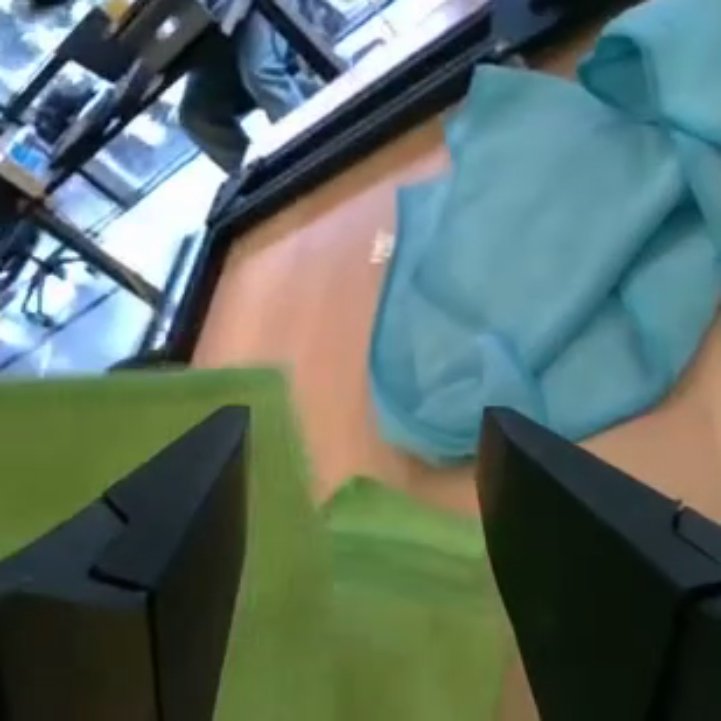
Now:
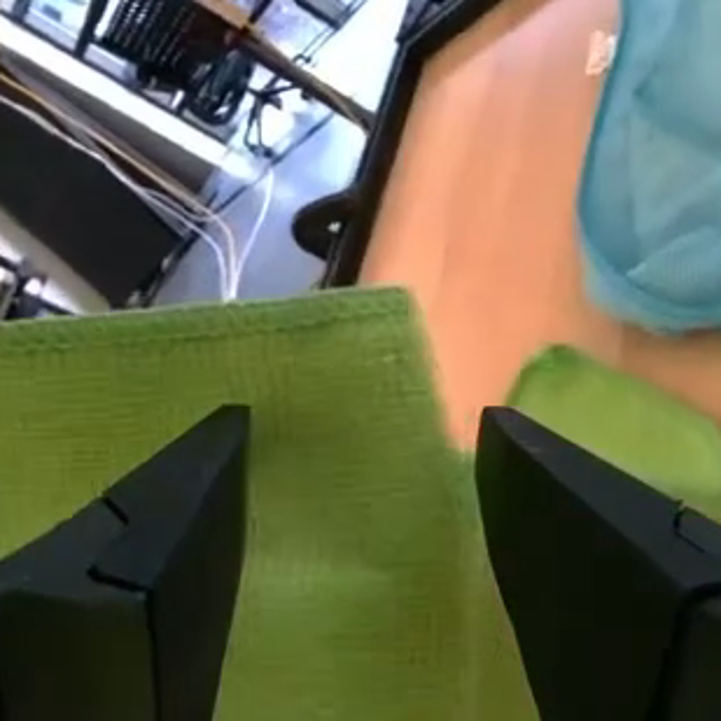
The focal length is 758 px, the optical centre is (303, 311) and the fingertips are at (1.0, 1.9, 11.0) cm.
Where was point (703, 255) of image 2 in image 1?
[468, 398]
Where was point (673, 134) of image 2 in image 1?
[440, 310]
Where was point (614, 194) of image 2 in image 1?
[399, 352]
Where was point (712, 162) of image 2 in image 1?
[470, 333]
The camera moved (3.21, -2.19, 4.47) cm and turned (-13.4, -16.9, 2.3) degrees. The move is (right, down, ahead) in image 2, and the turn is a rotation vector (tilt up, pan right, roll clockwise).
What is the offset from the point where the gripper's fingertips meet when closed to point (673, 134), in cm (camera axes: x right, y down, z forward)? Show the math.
Same point in image 1: (440, 310)
Lens distortion: small, but the point shifts too little to triangulate reliably
Depth ≈ 30.3 cm
Right of the camera = (x - centre x) * depth / focal length = (673 - 303) * 30.3 / 758 = 14.8 cm
Down from the camera = (y - centre y) * depth / focal length = (134 - 311) * 30.3 / 758 = -7.1 cm
Offset = (right, down, depth) - fingertips = (14.8, -7.1, 30.3) - (1.0, 1.9, 11.0) = (13.8, -9.0, 19.3) cm
Between the fingers? no
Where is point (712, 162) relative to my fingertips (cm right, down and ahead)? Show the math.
Same point in image 1: (470, 333)
Lens distortion: small
Corrected for the turn = (470, 333) rotated by (13.4, 16.9, -2.3) degrees = (734, 131)
Shift in y = 131 - 162 = -31 px
Pixels from centre = 131 - 311 = -180 px
Depth = (focal length * move down - pixels from centre * move ahead) / shift = (758 * (-2.19) - (-180) * 4.47) / (-31) = (-1660.02 - (-804.6)) / (-31) = -855.42 / (-31) = 27.6 cm
Right of the camera ≈ 15.1 cm
Down from the camera ≈ -5.5 cm
Offset = (right, down, depth) - fingertips = (15.1, -5.5, 27.6) - (1.0, 1.9, 11.0) = (14.1, -7.4, 16.6) cm
Between the fingers? no
